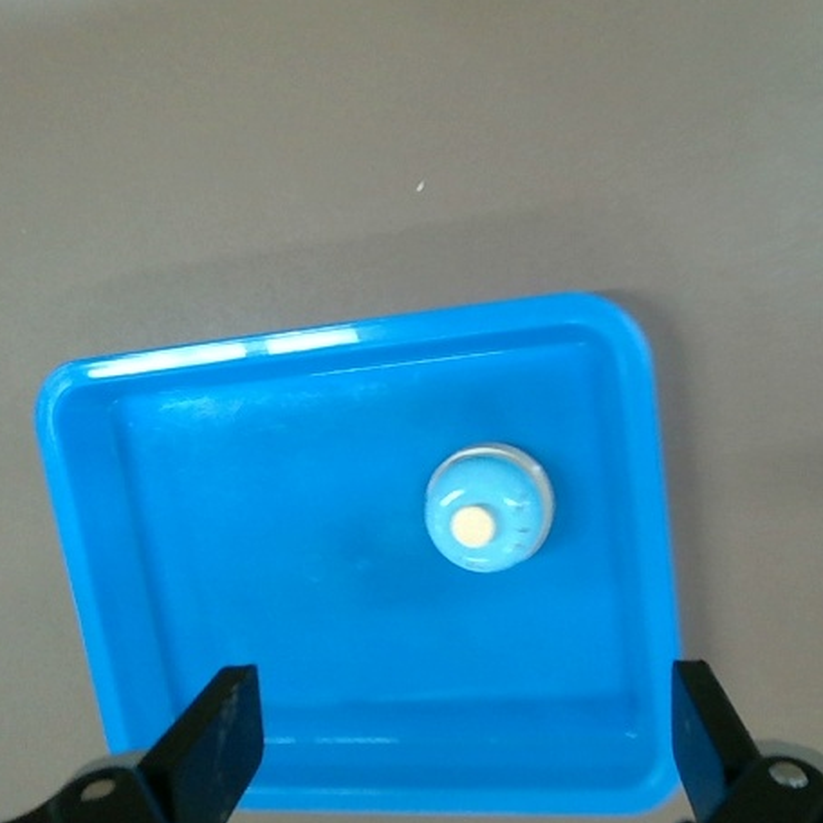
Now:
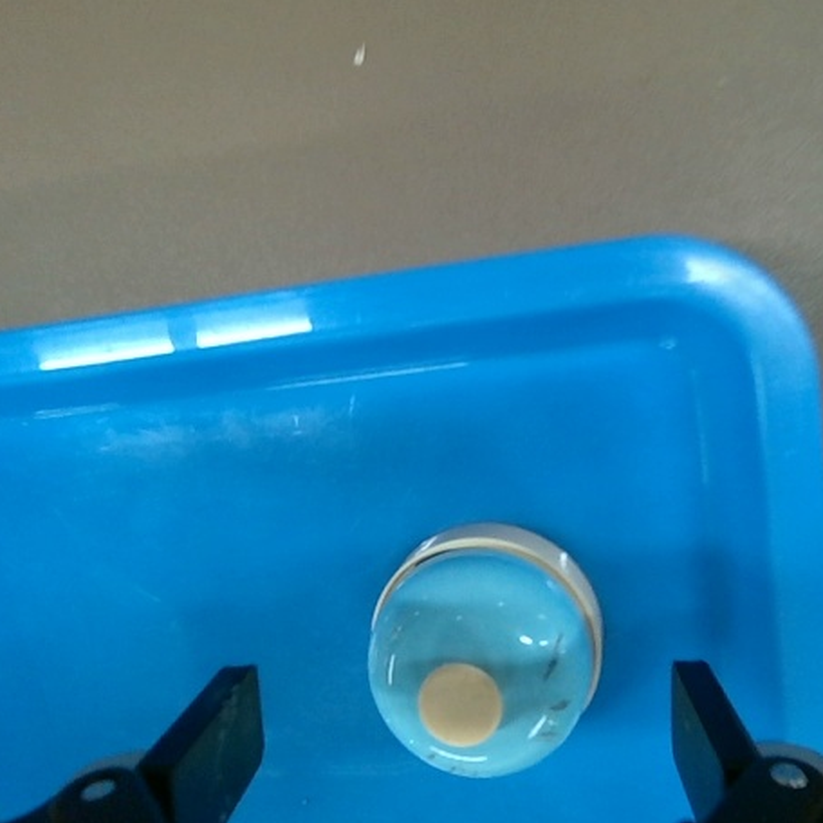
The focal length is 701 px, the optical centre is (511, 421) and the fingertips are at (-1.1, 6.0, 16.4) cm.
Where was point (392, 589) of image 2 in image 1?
[437, 474]
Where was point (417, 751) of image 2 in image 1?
[450, 556]
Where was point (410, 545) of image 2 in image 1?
[447, 454]
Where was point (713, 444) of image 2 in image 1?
[606, 401]
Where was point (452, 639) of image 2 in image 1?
[469, 495]
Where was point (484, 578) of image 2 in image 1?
[486, 466]
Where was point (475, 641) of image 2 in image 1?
[481, 496]
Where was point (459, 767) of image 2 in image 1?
[472, 566]
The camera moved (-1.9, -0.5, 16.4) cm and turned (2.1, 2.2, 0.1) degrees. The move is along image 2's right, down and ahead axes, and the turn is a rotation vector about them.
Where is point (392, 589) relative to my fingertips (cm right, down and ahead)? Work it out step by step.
In image 1: (437, 474)
Lens distortion: small
With the camera's turn undone = (437, 474) rotated by (-2.1, -2.2, -0.1) degrees = (409, 500)
Parallax in y = 500 − 589 = -89 px
Pixels from centre = 500 − 421 = 79 px
Depth = (focal length × move down − pixels from centre × move ahead) ÷ parallax = (701 × (-0.5) − 79 × 16.4) ÷ (-89) = (-350.5 − 1295.6) ÷ (-89) = -1646.1 ÷ (-89) = 18.5 cm
Right of the camera = (x − centre x) × depth ÷ focal length = (392 − 511) × 18.5 ÷ 701 = -3.1 cm
Down from the camera = (y − centre y) × depth ÷ focal length = (589 − 421) × 18.5 ÷ 701 = 4.4 cm
Offset = (right, down, depth) − fingertips = (-3.1, 4.4, 18.5) − (-1.1, 6.0, 16.4) = (-2.0, -1.6, 2.1) cm
Between the fingers? no
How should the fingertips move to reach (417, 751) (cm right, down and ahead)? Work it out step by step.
In image 1: (450, 556)
Lens distortion: small
With the camera's turn undone = (450, 556) rotated by (-2.1, -2.2, -0.1) degrees = (422, 584)
Parallax in y = 584 − 751 = -167 px
Pixels from centre = 584 − 421 = 163 px
Depth = (focal length × move down − pixels from centre × move ahead) ÷ parallax = (701 × (-0.5) − 163 × 16.4) ÷ (-167) = (-350.5 − 2673.2) ÷ (-167) = -3023.7 ÷ (-167) = 18.1 cm
Right of the camera = (x − centre x) × depth ÷ focal length = (417 − 511) × 18.1 ÷ 701 = -2.4 cm
Down from the camera = (y − centre y) × depth ÷ focal length = (751 − 421) × 18.1 ÷ 701 = 8.5 cm
Offset = (right, down, depth) − fingertips = (-2.4, 8.5, 18.1) − (-1.1, 6.0, 16.4) = (-1.3, 2.5, 1.7) cm
Between the fingers? no
